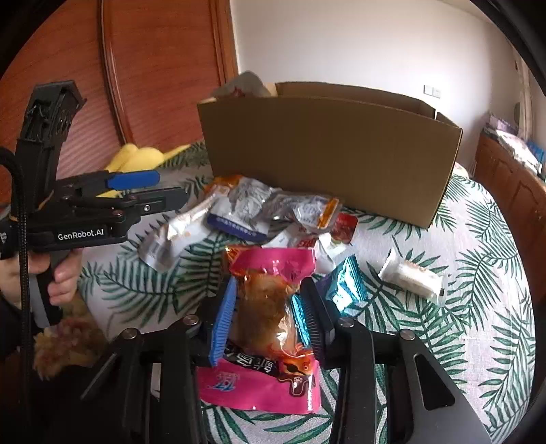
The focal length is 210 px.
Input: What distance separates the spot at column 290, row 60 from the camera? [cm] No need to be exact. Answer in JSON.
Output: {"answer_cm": 156}
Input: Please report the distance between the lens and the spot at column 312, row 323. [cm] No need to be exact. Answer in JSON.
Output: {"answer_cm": 9}
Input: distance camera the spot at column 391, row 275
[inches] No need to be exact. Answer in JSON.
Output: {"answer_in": 6}
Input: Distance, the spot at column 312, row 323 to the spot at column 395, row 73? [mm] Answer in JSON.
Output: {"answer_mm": 2086}
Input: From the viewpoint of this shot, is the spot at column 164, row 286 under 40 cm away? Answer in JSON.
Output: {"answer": true}
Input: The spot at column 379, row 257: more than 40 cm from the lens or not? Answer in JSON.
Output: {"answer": false}
